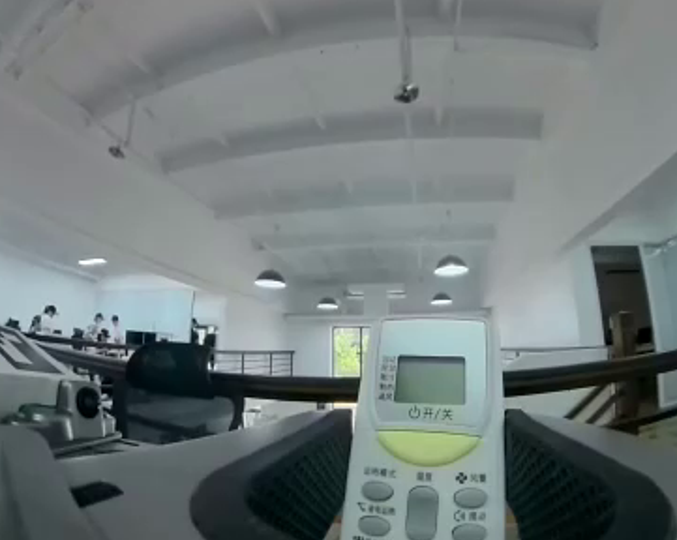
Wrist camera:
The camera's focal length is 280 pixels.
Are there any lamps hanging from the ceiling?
Yes, several dome-shaped lamps hang from the ceiling.
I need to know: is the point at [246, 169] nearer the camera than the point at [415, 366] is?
no
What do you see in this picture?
I see a white air-conditioner remote with a small screen and grey buttons held up in front of me, with a bright white office-like room behind it.
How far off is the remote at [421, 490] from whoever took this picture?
0.07 m
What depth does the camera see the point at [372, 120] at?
3.17 m
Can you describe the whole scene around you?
I'm in a large, white-walled room with a high ceiling crossed by beams and a window at the far end showing greenery. A remote control stands upright close to me between two dark, ridged gripper pads, and a dark railing runs behind it. A mesh-backed chair is on the left, and a few people are visible farther back on that side.
